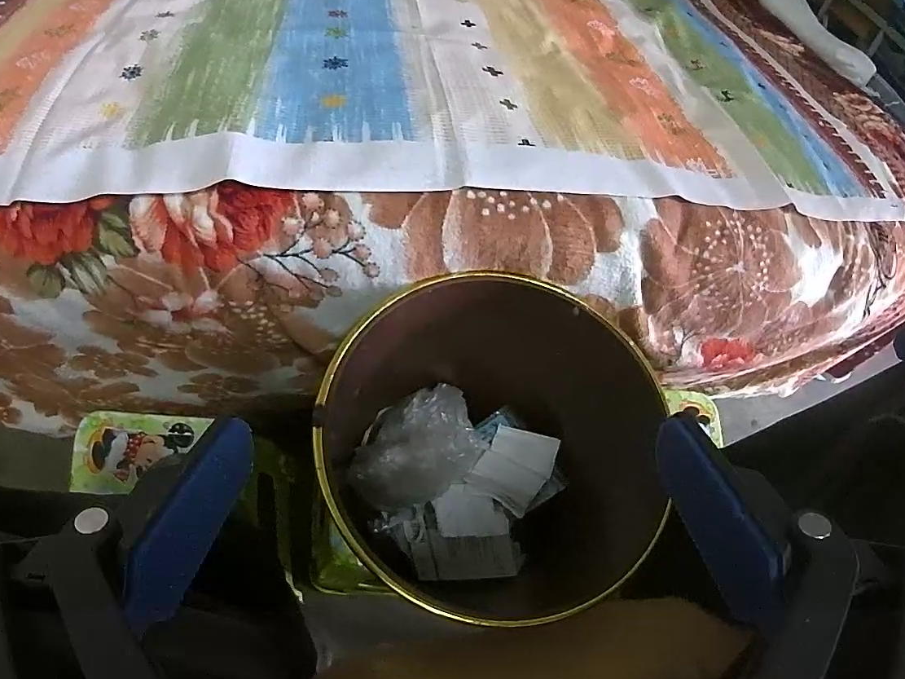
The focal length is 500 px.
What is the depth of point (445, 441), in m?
0.403
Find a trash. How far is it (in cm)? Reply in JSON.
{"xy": [454, 477], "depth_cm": 40.0}
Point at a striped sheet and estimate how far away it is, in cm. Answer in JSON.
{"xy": [357, 45], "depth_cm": 42.1}
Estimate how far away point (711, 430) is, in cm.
61.9
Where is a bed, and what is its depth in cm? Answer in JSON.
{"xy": [365, 85], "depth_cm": 38.1}
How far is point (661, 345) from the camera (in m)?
0.446
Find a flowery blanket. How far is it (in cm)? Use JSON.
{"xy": [528, 265], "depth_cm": 36.2}
